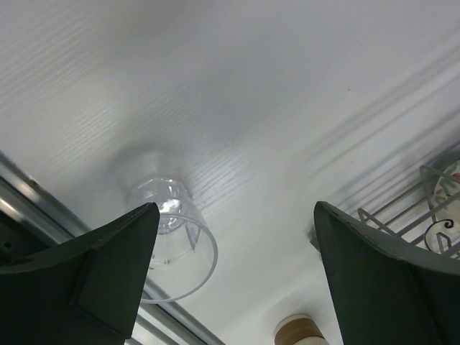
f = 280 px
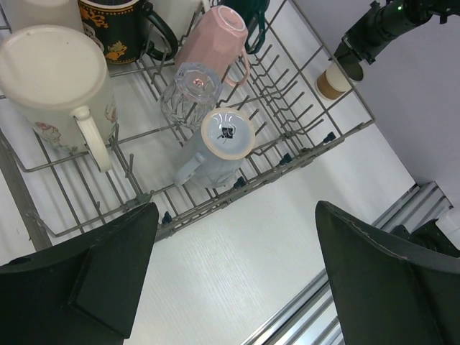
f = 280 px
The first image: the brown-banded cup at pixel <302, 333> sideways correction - 4 inches right
